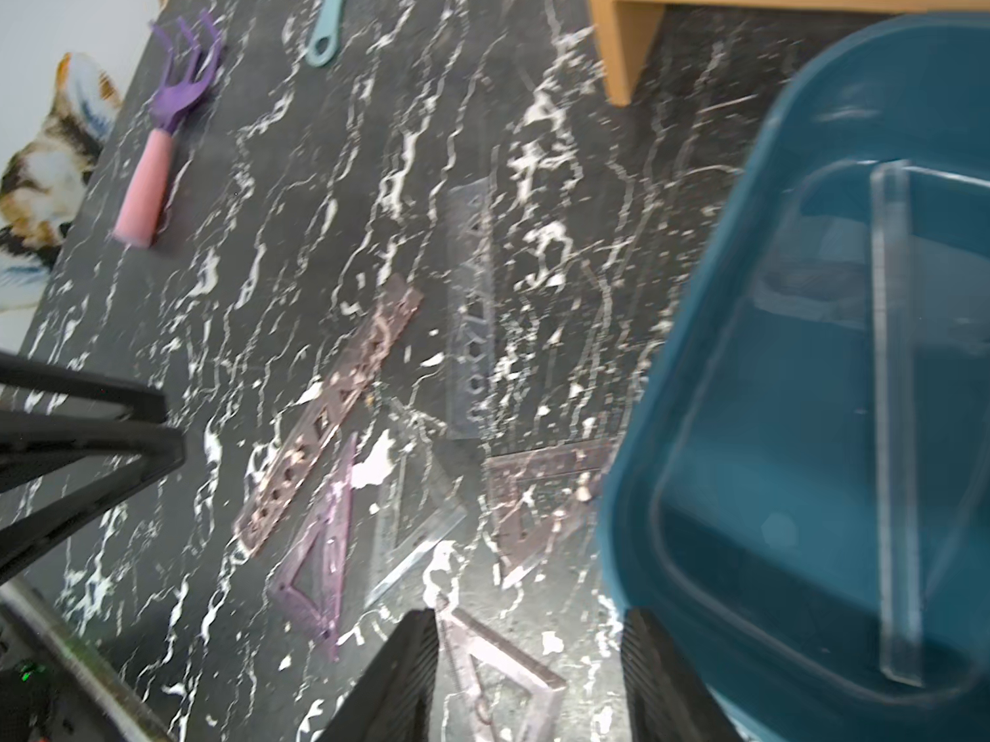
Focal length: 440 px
[request] Pushing it toward the image centre, which direction does the teal storage box at pixel (668, 458) go: right or left?
[reply] Left.
[request] If we cropped this photo down to only its right half, would the part of the teal storage box at pixel (668, 458) still be in it?
[reply] Yes.
